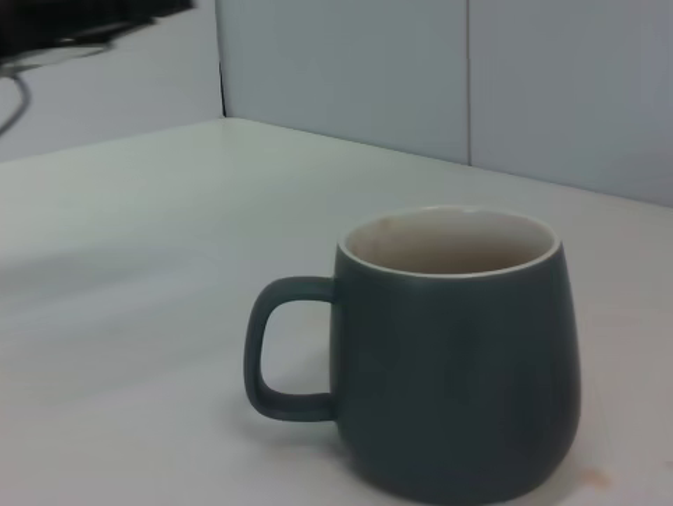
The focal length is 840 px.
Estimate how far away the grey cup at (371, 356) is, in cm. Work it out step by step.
Real size ≈ 12.3 cm
Opposite edges: (245, 356), (578, 356)
Size in the image = 578 - 245 = 333 px
Distance from the camera = focal length × real size / size in the image = 840 × 12.3 / 333 = 31.0 cm
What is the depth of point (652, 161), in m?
0.606
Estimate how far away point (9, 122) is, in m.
0.918
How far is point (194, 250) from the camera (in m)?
0.596
